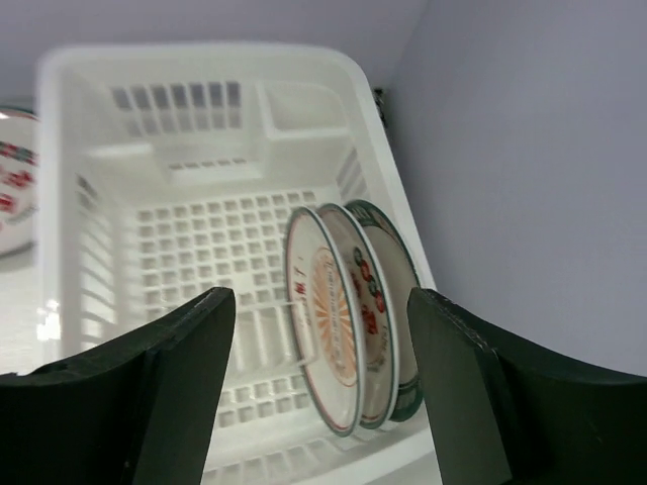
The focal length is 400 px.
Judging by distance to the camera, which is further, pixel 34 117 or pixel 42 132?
pixel 34 117

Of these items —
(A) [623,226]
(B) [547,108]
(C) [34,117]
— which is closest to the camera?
(A) [623,226]

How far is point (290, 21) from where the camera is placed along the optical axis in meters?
0.49

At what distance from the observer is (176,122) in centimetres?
47.4

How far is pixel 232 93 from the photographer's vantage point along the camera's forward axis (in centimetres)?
45.7

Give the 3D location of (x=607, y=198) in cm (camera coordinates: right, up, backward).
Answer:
(21.8, 3.2, -30.0)

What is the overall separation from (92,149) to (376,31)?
1.252 feet

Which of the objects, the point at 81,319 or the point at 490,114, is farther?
the point at 490,114

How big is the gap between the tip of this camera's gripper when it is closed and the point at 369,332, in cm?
15.6

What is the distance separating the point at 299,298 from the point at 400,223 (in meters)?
0.14

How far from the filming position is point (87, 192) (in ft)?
1.24

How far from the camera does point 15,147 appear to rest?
47.2 cm

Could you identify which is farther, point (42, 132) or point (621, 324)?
point (42, 132)

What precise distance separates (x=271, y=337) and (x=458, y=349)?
1.168 feet

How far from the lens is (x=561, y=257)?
0.34 meters

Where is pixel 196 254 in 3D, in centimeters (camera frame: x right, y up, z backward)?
(-14.2, -1.5, -45.9)

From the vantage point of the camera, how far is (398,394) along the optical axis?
293mm

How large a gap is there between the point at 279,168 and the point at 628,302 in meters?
0.35

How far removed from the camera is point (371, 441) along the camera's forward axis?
1.059 feet

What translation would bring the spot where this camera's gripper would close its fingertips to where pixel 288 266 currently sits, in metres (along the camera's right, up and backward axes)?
(-0.035, -0.007, -0.293)

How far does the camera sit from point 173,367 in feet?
0.30

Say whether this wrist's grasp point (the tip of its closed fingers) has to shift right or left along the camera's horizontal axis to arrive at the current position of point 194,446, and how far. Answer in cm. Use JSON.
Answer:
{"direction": "left", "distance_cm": 3.4}

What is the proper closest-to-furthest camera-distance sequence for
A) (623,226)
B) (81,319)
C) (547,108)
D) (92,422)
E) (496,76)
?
(92,422) < (623,226) < (81,319) < (547,108) < (496,76)

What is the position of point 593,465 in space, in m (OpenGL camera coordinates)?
(0.037, -0.030, -0.053)

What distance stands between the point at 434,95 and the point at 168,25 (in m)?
0.33

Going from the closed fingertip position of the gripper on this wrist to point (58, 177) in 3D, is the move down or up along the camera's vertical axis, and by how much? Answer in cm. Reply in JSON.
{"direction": "up", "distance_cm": 7.3}

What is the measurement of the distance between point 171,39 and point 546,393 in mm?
543
